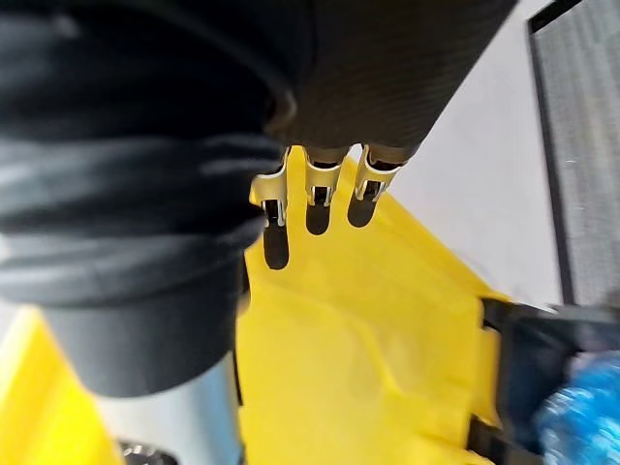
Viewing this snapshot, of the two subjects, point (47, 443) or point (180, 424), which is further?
point (47, 443)

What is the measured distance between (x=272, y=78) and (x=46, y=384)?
20.5cm

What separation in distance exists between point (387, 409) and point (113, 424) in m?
0.26

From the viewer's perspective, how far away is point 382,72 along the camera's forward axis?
0.204ft

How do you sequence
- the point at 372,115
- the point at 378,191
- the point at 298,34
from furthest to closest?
the point at 378,191
the point at 372,115
the point at 298,34

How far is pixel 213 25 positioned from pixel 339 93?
1.38 inches

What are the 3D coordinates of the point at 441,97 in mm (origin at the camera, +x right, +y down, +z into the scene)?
(35, -37, 72)

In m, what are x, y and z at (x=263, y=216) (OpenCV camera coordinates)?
(-0.008, -0.006, 0.064)

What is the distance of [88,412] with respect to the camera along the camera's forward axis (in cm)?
17.0

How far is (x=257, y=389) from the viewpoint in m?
0.22

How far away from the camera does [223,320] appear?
0.06m

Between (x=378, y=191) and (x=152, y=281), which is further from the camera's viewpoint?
(x=378, y=191)

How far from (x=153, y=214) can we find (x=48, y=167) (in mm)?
15

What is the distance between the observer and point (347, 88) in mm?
65

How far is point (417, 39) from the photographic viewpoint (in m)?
0.06

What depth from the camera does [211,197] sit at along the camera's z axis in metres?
0.05

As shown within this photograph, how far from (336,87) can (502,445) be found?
13.43 inches

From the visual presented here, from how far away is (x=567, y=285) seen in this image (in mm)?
511

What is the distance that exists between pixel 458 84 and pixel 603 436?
0.34 m

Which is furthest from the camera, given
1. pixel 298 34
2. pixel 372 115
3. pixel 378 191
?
pixel 378 191

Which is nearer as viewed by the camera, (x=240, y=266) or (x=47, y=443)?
(x=240, y=266)

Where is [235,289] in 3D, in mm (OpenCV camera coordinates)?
(-14, 10, 64)

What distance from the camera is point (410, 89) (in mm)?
68
